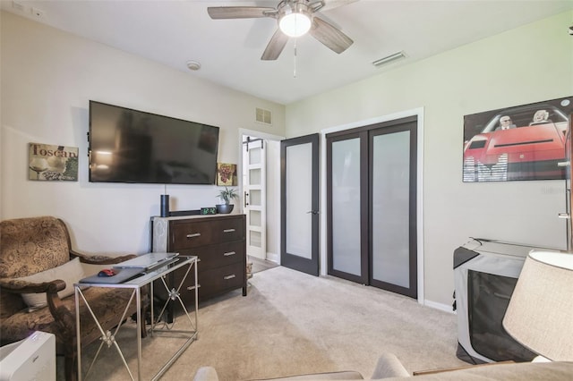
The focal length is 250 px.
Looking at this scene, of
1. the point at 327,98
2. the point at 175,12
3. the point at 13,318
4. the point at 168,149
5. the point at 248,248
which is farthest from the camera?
the point at 248,248

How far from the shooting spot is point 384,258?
131 inches

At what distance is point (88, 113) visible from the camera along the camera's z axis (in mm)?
2494

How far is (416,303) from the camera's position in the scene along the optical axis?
293cm

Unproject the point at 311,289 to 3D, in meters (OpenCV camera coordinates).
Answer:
(0.33, 1.33, 3.39)

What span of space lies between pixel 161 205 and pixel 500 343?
3249mm

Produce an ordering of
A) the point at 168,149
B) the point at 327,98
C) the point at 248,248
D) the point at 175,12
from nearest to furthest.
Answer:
the point at 175,12, the point at 168,149, the point at 327,98, the point at 248,248

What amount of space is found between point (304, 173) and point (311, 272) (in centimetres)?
160

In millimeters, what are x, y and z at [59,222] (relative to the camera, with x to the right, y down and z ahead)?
(-2024, 284, 2246)

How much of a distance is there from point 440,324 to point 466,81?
2.48 m

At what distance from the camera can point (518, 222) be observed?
233 centimetres

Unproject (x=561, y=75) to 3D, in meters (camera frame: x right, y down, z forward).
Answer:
(2.35, -0.98, 2.15)

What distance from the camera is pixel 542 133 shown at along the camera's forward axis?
221 centimetres

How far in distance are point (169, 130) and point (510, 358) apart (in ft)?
12.0

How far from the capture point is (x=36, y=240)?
6.78 ft

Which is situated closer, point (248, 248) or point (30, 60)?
point (30, 60)

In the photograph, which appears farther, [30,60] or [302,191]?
[302,191]

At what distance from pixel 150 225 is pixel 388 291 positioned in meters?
3.04

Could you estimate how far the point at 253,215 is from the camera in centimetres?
512

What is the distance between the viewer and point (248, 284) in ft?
11.5

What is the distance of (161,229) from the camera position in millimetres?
2678

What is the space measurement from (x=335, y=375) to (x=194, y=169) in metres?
2.75

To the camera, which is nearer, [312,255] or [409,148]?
[409,148]
